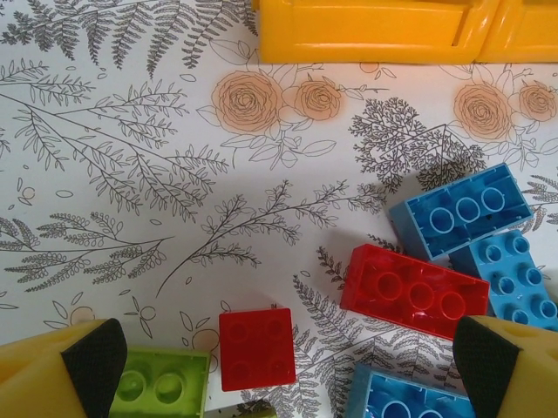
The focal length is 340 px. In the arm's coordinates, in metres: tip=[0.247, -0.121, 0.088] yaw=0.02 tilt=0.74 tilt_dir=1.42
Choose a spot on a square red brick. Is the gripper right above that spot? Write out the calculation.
Square red brick: pixel (256, 348)
Going straight down, the gripper lands at: (268, 323)
Gap right in the picture ≈ -0.005 m
Gap up in the picture ≈ -0.010 m
Picture right, in the arm's axes = (cos(yaw), sin(yaw)) = (cos(0.02), sin(0.02)) = (1.000, 0.020)
Picture up, in the arm's axes = (-sin(yaw), cos(yaw)) = (-0.020, 1.000)
Move = gap right * picture right + gap up * picture up = -0.005 * (1.000, 0.020) + (-0.010) * (-0.020, 1.000) = (-0.005, -0.010) m
New position = tip + move = (0.247, -0.121) + (-0.005, -0.010) = (0.242, -0.131) m
Length of the move = sqrt((-0.005)^2 + (-0.010)^2) = 0.011 m
Lined up (within 0.02 m)? 0.011 < 0.02, so yes
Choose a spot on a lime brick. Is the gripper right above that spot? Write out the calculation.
Lime brick: pixel (161, 383)
Going straight down, the gripper lands at: (268, 323)
Gap right in the picture ≈ -0.045 m
Gap up in the picture ≈ -0.024 m
Picture right, in the arm's axes = (cos(yaw), sin(yaw)) = (cos(0.02), sin(0.02)) = (1.000, 0.020)
Picture up, in the arm's axes = (-sin(yaw), cos(yaw)) = (-0.020, 1.000)
Move = gap right * picture right + gap up * picture up = -0.045 * (1.000, 0.020) + (-0.024) * (-0.020, 1.000) = (-0.045, -0.025) m
New position = tip + move = (0.247, -0.121) + (-0.045, -0.025) = (0.202, -0.146) m
Length of the move = sqrt((-0.045)^2 + (-0.025)^2) = 0.051 m
Lined up (within 0.02 m)? 0.051 >= 0.02, so no
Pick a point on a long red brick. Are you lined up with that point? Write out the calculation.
Long red brick: pixel (414, 292)
Going straight down, the gripper lands at: (268, 323)
Gap right in the picture ≈ 0.069 m
Gap up in the picture ≈ 0.013 m
Picture right, in the arm's axes = (cos(yaw), sin(yaw)) = (cos(0.02), sin(0.02)) = (1.000, 0.020)
Picture up, in the arm's axes = (-sin(yaw), cos(yaw)) = (-0.020, 1.000)
Move = gap right * picture right + gap up * picture up = 0.069 * (1.000, 0.020) + 0.013 * (-0.020, 1.000) = (0.069, 0.014) m
New position = tip + move = (0.247, -0.121) + (0.069, 0.014) = (0.316, -0.107) m
Length of the move = sqrt(0.069^2 + 0.014^2) = 0.070 m
Lined up (within 0.02 m)? 0.070 >= 0.02, so no
